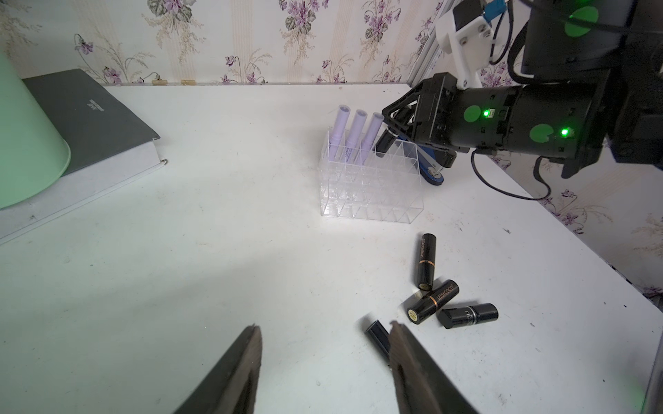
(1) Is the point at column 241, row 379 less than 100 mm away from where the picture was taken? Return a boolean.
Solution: true
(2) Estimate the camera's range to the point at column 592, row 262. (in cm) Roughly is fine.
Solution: 44 cm
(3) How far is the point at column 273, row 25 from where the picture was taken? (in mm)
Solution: 472 mm
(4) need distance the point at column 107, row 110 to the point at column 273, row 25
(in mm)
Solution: 339 mm
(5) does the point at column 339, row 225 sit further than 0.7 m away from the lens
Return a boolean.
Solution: false
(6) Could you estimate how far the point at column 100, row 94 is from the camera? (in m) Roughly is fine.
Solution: 0.30 m
